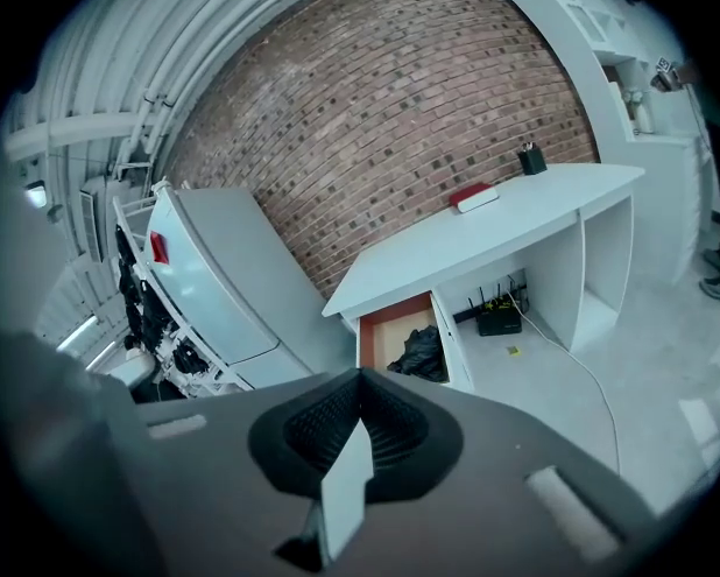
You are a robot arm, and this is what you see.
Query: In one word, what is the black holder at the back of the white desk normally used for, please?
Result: Storage
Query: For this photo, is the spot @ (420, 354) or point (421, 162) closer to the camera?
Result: The spot @ (420, 354).
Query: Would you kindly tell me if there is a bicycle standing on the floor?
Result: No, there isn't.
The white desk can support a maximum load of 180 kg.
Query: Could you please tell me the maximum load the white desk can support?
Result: 180 kg
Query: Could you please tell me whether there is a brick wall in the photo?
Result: Yes, there is a brick wall in the background.
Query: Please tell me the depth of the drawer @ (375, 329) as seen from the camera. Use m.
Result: About 0.721m.
